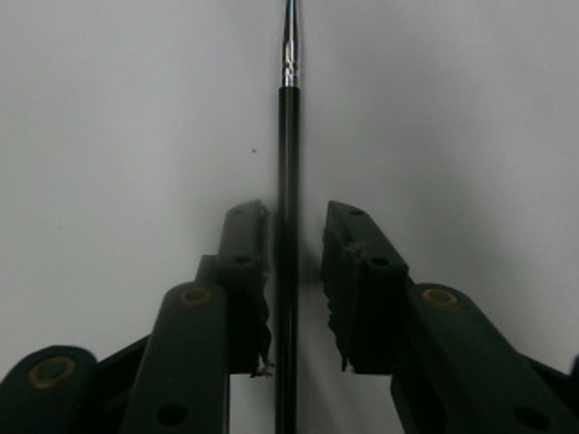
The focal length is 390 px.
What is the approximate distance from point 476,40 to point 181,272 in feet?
0.348

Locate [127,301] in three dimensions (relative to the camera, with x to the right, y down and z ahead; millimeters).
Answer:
(-46, 24, 107)

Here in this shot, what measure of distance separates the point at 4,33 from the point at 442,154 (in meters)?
0.130

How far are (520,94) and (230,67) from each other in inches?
3.24

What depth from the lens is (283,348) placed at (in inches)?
4.32

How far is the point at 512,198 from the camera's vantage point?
0.381 ft

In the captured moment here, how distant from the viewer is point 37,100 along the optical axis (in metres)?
0.106

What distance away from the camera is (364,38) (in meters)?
0.113

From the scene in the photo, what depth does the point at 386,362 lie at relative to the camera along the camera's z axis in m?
0.077

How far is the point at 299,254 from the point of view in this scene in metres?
0.111

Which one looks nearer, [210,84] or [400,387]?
[400,387]

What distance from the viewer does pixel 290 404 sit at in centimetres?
11.0

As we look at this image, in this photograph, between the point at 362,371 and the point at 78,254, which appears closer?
the point at 362,371

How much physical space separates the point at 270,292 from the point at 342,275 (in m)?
0.037

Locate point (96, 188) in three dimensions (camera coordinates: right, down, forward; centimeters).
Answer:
(-5.5, -0.8, 10.7)

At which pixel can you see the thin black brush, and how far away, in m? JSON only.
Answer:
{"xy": [288, 181], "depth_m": 0.109}

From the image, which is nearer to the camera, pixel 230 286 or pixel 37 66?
pixel 230 286

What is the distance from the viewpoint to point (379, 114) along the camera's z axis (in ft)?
0.372
